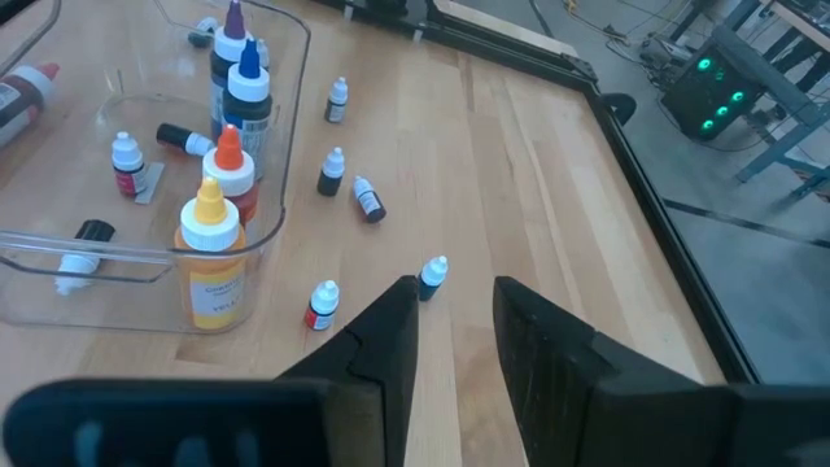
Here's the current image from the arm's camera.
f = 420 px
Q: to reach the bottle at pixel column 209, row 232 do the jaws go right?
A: no
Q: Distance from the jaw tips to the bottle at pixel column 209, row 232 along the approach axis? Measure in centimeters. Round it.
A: 10 cm
